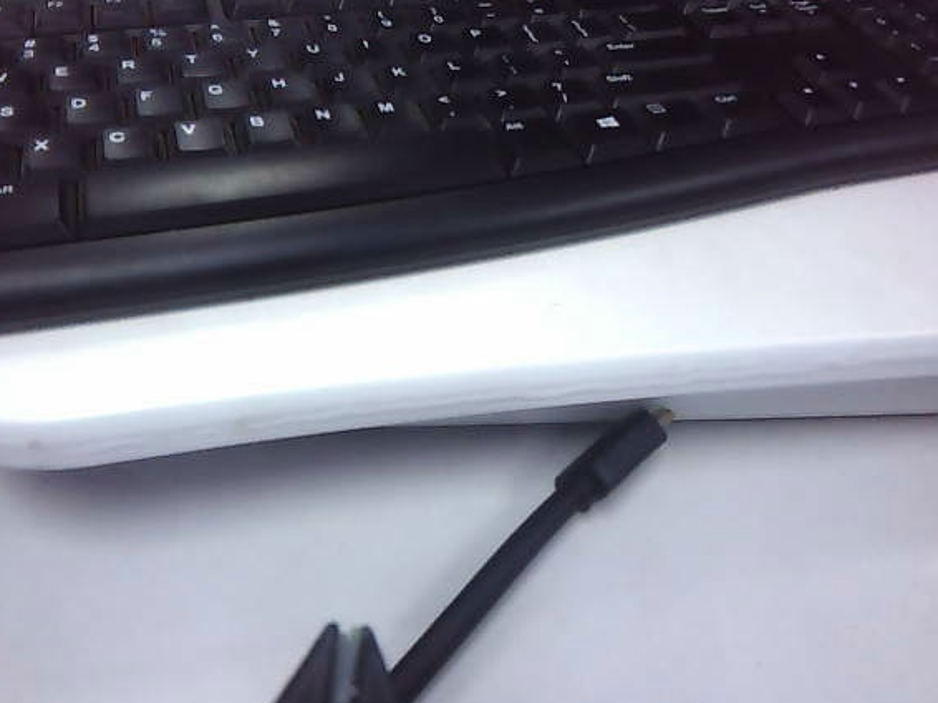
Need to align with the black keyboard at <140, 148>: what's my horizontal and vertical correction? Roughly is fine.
left by 66 millimetres, up by 25 millimetres
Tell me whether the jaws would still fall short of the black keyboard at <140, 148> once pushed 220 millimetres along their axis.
no
